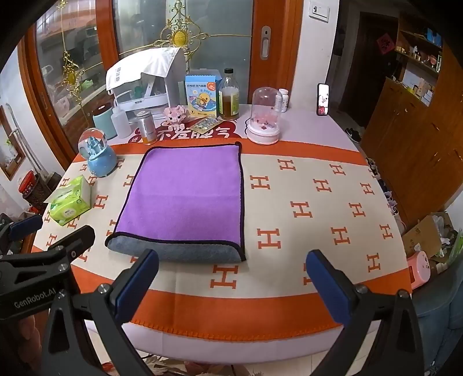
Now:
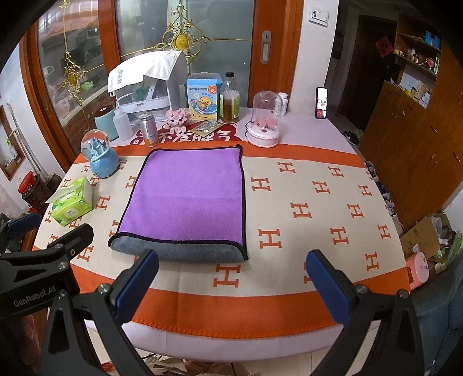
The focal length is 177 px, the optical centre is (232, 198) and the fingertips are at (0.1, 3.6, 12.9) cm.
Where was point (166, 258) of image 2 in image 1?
[162, 258]
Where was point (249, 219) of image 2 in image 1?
[248, 219]
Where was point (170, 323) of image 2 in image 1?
[167, 324]
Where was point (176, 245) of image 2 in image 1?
[172, 245]
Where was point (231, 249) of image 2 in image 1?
[228, 249]
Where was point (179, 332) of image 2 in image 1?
[175, 333]
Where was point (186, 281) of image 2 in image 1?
[182, 282]
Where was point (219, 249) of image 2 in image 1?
[215, 250]
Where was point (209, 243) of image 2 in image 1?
[205, 243]
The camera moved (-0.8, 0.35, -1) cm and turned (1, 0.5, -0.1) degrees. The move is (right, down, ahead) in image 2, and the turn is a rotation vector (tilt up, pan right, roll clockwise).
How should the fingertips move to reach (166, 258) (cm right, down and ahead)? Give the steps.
Same point in image 1: (162, 258)
Lens distortion: too large to triangulate
Depth by eye ≈ 31.3 cm
Right of the camera ≈ -12.7 cm
Down from the camera ≈ 11.6 cm
Offset = (right, down, depth) − fingertips = (-12.7, 11.6, 31.3) − (0.1, 3.6, 12.9) = (-12.8, 8.0, 18.4) cm
Between the fingers? no
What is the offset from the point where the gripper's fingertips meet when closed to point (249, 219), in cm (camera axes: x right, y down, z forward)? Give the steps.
Same point in image 1: (248, 219)
Lens distortion: small
With the camera's turn undone = (248, 219) rotated by (-1, -0.5, 0.1) degrees = (246, 222)
Shift in x = 246 − 249 = -3 px, too small to triangulate
Depth by eye ≈ 38.7 cm
Right of the camera = (x − centre x) × depth ÷ focal length = (249 − 232) × 38.7 ÷ 177 = 3.7 cm
Down from the camera = (y − centre y) × depth ÷ focal length = (219 − 198) × 38.7 ÷ 177 = 4.6 cm
Offset = (right, down, depth) − fingertips = (3.7, 4.6, 38.7) − (0.1, 3.6, 12.9) = (3.6, 1.0, 25.8) cm
Between the fingers? no
